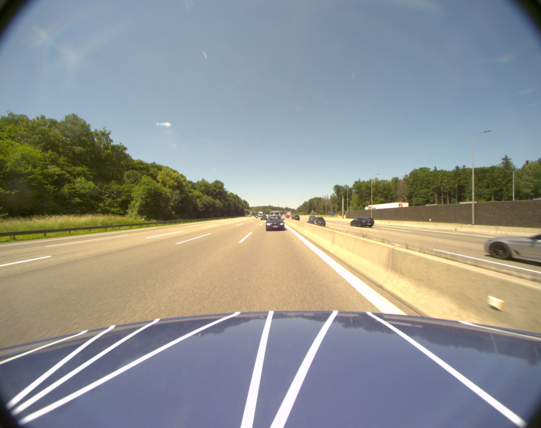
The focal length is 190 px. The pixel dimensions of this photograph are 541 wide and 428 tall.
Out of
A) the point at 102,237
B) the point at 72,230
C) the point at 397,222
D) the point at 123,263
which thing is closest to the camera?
the point at 123,263

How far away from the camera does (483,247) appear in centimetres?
1118

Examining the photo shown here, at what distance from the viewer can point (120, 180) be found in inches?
1901

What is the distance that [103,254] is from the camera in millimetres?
8881

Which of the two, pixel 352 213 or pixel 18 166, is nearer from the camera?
pixel 18 166

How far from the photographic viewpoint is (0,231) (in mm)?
16169

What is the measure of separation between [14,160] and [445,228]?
57.6 m

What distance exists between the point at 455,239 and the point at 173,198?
51112mm

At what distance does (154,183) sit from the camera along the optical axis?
38752 millimetres

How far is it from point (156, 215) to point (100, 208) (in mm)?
9535

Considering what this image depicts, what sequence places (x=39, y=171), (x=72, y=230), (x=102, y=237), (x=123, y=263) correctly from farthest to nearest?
1. (x=39, y=171)
2. (x=72, y=230)
3. (x=102, y=237)
4. (x=123, y=263)

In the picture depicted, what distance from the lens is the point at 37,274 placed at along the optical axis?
5883 mm

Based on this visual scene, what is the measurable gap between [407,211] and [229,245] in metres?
40.2

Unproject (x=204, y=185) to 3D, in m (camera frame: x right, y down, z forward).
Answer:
(-26.86, -12.31, 76.46)

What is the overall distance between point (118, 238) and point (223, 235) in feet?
28.0

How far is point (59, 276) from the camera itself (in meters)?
5.68

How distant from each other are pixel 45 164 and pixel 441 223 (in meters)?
61.8

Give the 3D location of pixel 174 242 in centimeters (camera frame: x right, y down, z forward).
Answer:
(-617, 170, 1213)

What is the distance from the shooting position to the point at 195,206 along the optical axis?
193 ft

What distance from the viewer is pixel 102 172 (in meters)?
44.4

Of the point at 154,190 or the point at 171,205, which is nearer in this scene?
the point at 154,190

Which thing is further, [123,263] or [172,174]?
[172,174]

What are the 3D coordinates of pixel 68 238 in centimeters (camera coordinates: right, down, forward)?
(-1739, 194, 1628)
